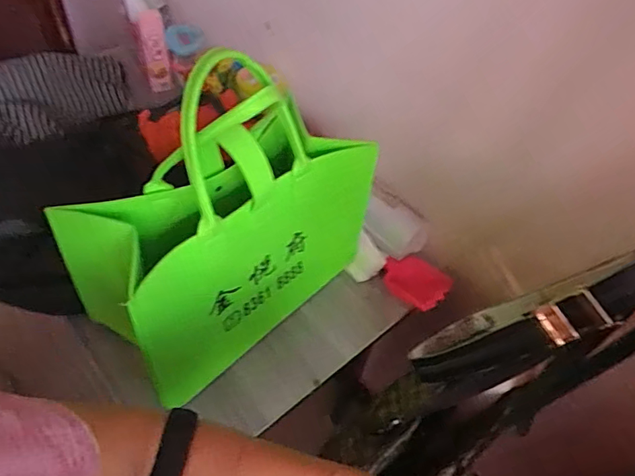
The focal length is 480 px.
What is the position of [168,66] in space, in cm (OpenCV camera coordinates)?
(-36.1, -41.5, 116.1)

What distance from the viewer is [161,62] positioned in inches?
46.12

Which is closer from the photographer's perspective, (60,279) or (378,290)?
(60,279)

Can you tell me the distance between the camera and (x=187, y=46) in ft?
3.769

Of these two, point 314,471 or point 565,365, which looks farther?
point 565,365

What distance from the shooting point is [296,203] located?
0.642 m

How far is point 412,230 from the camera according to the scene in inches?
32.32

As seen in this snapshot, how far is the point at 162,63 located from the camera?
116.8cm

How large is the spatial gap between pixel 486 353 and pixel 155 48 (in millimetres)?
1025

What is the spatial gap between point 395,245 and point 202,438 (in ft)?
1.758

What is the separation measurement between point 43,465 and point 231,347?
412 millimetres

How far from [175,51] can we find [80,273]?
2.422 feet

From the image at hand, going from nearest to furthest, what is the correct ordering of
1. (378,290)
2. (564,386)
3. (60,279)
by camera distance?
(564,386) → (60,279) → (378,290)

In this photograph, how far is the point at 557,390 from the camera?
0.576 m

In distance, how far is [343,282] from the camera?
80.9cm

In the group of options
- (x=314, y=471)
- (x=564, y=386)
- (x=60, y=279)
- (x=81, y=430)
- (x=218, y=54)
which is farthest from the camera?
(x=60, y=279)

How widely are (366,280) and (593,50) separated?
1.522 feet

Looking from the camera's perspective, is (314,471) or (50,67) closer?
(314,471)

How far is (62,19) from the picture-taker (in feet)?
6.479

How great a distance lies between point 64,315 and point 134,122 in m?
0.369

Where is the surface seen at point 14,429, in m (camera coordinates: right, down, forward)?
(-0.173, 0.109, 0.273)

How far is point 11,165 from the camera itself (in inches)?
36.33

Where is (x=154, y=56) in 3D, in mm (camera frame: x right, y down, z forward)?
(-392, -438, 1153)
